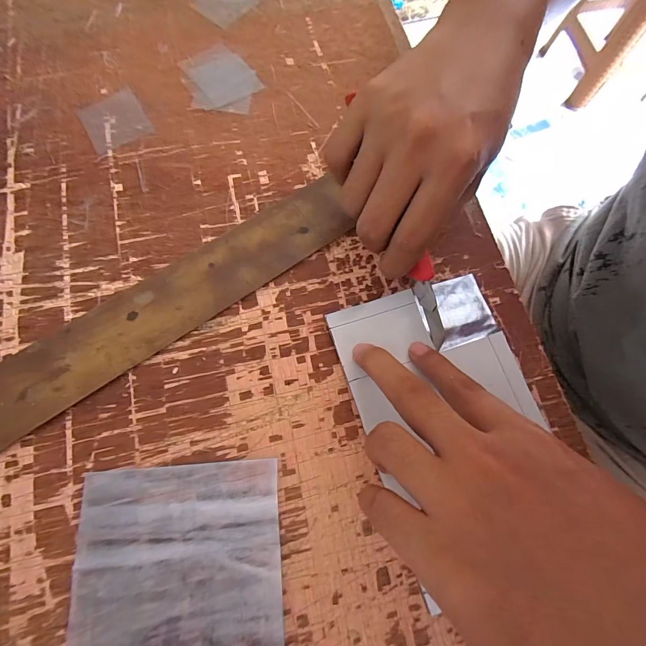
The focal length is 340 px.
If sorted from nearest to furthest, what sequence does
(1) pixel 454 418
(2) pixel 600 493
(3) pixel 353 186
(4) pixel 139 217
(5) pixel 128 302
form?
(2) pixel 600 493, (1) pixel 454 418, (3) pixel 353 186, (5) pixel 128 302, (4) pixel 139 217

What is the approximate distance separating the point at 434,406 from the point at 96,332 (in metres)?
0.206

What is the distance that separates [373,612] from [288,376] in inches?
5.28

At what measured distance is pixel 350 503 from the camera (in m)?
0.198

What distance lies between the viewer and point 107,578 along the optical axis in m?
0.181

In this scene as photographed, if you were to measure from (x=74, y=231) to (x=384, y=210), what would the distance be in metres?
0.215

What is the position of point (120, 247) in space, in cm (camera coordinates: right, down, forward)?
(-14.1, -5.2, 23.9)

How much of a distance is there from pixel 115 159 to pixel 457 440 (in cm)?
29.7

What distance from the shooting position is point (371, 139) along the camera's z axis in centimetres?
18.3

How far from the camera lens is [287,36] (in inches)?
11.91

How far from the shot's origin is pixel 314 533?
0.631 ft

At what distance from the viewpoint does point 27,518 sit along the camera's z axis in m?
0.190

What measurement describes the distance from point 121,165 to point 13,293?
117 millimetres

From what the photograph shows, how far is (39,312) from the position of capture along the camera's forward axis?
0.224m

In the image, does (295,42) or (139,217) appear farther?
(295,42)

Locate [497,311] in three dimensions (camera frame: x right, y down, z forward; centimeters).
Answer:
(12.1, -0.8, 23.8)

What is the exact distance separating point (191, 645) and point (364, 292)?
0.217 metres

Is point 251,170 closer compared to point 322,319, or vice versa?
point 322,319

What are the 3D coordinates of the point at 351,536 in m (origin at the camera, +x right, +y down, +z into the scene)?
(0.016, 0.120, 0.193)

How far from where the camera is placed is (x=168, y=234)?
0.243 m

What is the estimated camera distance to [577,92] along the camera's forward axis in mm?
1403

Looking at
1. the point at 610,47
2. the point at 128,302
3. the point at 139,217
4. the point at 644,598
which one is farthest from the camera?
the point at 610,47

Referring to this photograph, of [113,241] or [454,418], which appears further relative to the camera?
[113,241]
